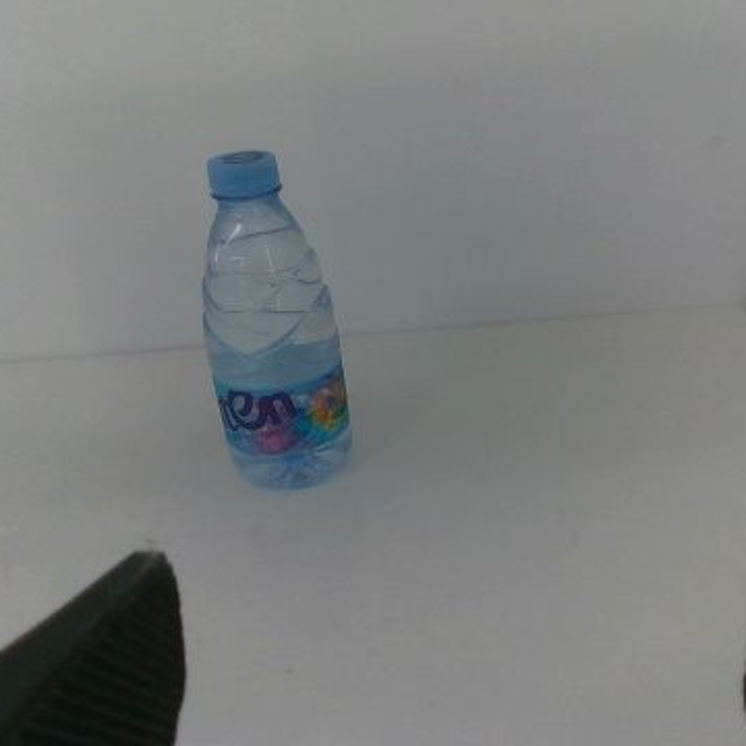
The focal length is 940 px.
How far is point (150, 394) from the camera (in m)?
0.584
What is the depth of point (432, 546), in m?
0.435
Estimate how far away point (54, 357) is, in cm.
65.9
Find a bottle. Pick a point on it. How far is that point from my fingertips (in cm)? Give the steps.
Where the fingertips would meet: pixel (468, 622), depth ~ 11.9 cm
Bottle: pixel (272, 332), depth ~ 44.3 cm
Ahead = object depth - fingertip depth = 44.3 - 11.9 = 32.4 cm
Right of the fingertips ~ -7.5 cm
Down from the fingertips ~ -5.0 cm
Total distance = sqrt(ahead**2 + right**2 + down**2) = sqrt(32.4**2 + (-7.5)**2 + (-5.0)**2) = 33.6 cm
